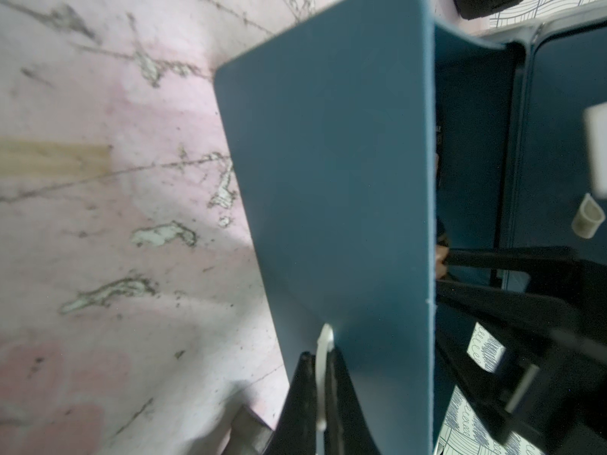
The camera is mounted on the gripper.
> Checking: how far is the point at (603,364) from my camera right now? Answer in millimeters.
Approximately 94 millimeters.
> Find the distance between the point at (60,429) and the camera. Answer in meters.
Approximately 0.069 meters.
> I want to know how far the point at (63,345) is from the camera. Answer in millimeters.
Approximately 67 millimeters.
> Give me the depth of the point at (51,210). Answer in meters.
Approximately 0.063 meters.
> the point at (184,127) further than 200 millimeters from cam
No.
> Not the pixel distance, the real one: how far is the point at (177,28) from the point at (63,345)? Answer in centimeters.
Approximately 8.6 centimeters.
